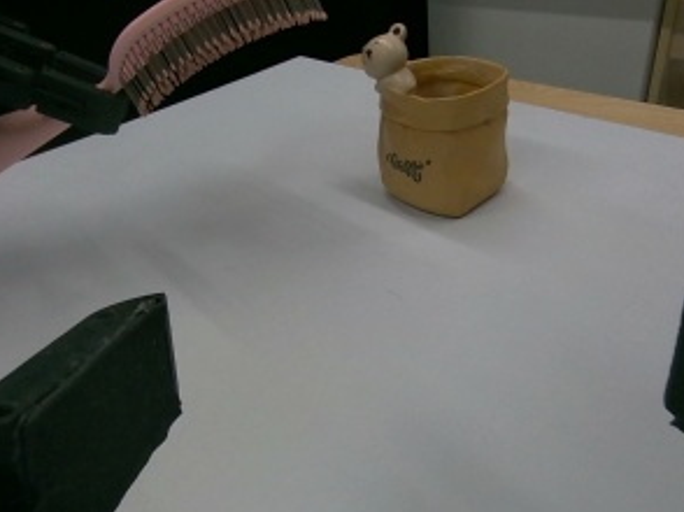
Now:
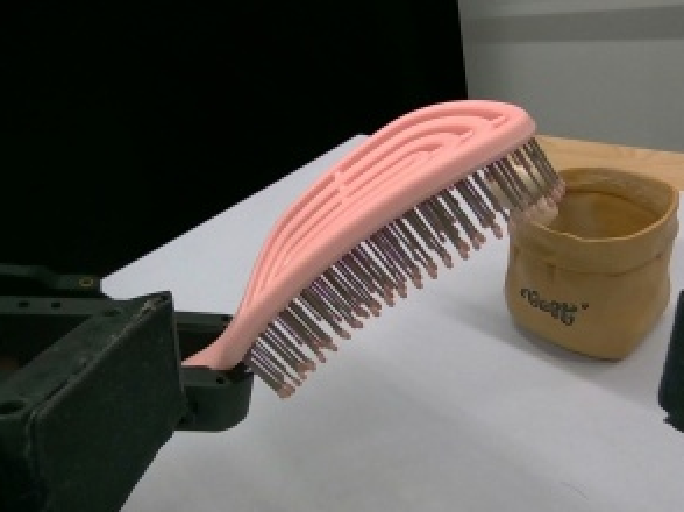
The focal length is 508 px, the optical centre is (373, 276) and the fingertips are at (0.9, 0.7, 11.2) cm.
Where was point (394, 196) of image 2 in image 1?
out of view
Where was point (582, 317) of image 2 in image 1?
[427, 174]
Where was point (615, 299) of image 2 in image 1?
[451, 156]
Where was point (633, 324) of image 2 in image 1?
[470, 183]
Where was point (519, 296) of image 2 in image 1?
[386, 162]
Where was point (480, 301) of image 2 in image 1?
[366, 179]
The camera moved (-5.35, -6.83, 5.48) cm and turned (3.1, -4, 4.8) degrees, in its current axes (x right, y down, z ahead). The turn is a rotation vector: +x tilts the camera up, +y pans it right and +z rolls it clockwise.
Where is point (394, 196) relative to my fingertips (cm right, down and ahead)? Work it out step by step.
Match in image 1: out of view, so can't triangulate
Depth ≈ 13.3 cm
Right of the camera = (x − centre x) × depth ÷ focal length = (394 − 373) × 13.3 ÷ 508 = 0.5 cm
Down from the camera = (y − centre y) × depth ÷ focal length = (196 − 276) × 13.3 ÷ 508 = -2.1 cm
From the fingertips = (right, down, depth) − fingertips = (0.5, -2.1, 13.3) − (0.9, 0.7, 11.2) = (-0.4, -2.8, 2.1) cm
Would the fingertips close on that exact spot? no
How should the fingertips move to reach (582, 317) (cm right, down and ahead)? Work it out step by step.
Match in image 1: (427, 174)
Lens distortion: small
With the camera's turn undone = (427, 174) rotated by (-3.1, 4, -4.8) degrees = (455, 196)
Shift in x = 455 − 582 = -127 px
Pixels from centre = 455 − 373 = 82 px
Depth = (focal length × move right − pixels from centre × move ahead) ÷ shift = (508 × (-5.35) − 82 × 5.48) ÷ (-127) = (-2717.8 − 449.36) ÷ (-127) = -3167.16 ÷ (-127) = 24.9 cm
Right of the camera = (x − centre x) × depth ÷ focal length = (582 − 373) × 24.9 ÷ 508 = 10.2 cm
Down from the camera = (y − centre y) × depth ÷ focal length = (317 − 276) × 24.9 ÷ 508 = 2.0 cm
From the fingertips = (right, down, depth) − fingertips = (10.2, 2.0, 24.9) − (0.9, 0.7, 11.2) = (9.3, 1.3, 13.7) cm
Would the fingertips close on that exact spot? no
